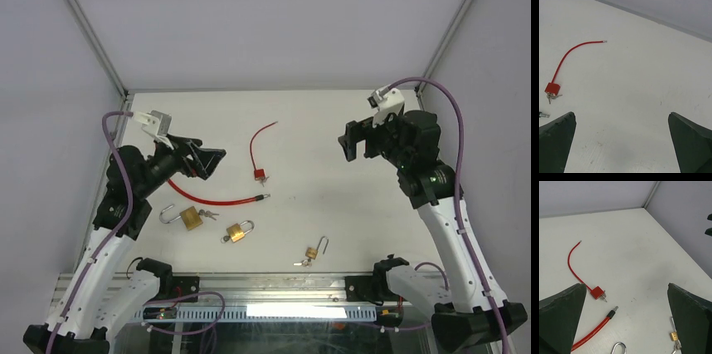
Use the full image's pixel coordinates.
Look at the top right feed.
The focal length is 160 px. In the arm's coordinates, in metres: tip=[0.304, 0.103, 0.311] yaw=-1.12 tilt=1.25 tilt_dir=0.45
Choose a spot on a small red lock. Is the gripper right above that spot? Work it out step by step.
Small red lock: at (552, 88)
Spot straight below the gripper: (621, 143)
Error right in the image ≈ -0.200 m
Error up in the image ≈ 0.150 m
Image right, in the arm's axes = (cos(yaw), sin(yaw)) = (cos(-1.12), sin(-1.12)) = (0.436, -0.900)
Image up, in the arm's axes = (-sin(yaw), cos(yaw)) = (0.900, 0.436)
Move = error right * image right + error up * image up = -0.200 * (0.436, -0.900) + 0.150 * (0.900, 0.436) = (0.048, 0.245) m
Target = tip + move = (0.304, 0.103) + (0.048, 0.245) = (0.352, 0.348) m
Distance to move = sqrt(0.048^2 + 0.245^2) = 0.250 m
Lined up (within 0.02 m)? 0.250 >= 0.02, so no
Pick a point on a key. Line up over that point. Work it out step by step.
Key: at (553, 96)
Spot straight below the gripper: (621, 143)
Error right in the image ≈ -0.198 m
Error up in the image ≈ 0.128 m
Image right, in the arm's axes = (cos(yaw), sin(yaw)) = (cos(-1.12), sin(-1.12)) = (0.436, -0.900)
Image up, in the arm's axes = (-sin(yaw), cos(yaw)) = (0.900, 0.436)
Move = error right * image right + error up * image up = -0.198 * (0.436, -0.900) + 0.128 * (0.900, 0.436) = (0.029, 0.234) m
Target = tip + move = (0.304, 0.103) + (0.029, 0.234) = (0.333, 0.337) m
Distance to move = sqrt(0.029^2 + 0.234^2) = 0.236 m
Lined up before the move (within 0.02 m)? 0.236 >= 0.02, so no
